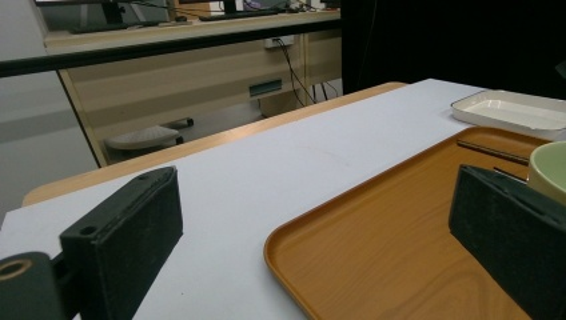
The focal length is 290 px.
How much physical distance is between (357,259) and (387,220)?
0.186ft

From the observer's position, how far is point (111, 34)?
3.780 ft

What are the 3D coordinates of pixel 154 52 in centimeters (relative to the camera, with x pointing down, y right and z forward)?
(-35.8, -43.1, 95.9)

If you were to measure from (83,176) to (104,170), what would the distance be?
29 mm

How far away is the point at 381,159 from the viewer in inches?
14.62

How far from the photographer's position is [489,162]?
0.341 m

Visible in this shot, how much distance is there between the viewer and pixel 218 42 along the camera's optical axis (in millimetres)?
1072

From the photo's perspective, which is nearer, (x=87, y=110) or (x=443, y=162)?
(x=443, y=162)

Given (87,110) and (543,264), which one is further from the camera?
(87,110)

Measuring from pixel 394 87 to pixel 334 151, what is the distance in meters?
0.409

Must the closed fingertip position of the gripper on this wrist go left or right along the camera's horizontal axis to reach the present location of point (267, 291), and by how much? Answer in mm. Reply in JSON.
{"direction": "left", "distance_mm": 21}

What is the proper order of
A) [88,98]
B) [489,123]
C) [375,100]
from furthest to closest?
1. [88,98]
2. [375,100]
3. [489,123]

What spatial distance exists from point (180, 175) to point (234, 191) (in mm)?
86

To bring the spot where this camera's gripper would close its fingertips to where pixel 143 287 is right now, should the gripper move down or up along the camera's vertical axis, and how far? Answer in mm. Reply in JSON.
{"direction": "down", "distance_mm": 24}

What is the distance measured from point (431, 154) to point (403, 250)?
6.85 inches

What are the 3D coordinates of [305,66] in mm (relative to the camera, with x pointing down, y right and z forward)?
(-537, 122, 1654)

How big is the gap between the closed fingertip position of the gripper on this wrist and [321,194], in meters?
0.206

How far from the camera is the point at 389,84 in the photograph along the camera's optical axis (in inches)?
29.31

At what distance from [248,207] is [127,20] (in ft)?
5.717

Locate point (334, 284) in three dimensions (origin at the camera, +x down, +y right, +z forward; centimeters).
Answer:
(9.2, 3.7, 21.2)

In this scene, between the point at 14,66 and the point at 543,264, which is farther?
the point at 14,66

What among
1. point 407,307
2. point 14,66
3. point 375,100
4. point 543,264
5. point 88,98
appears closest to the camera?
point 543,264

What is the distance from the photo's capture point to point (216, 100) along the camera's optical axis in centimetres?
147.3

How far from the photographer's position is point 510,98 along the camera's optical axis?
512mm

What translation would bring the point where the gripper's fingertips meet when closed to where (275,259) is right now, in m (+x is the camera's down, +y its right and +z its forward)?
(0.074, -0.016, 0.122)

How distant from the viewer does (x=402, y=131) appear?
1.450 feet

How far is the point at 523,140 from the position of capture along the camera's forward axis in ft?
1.220
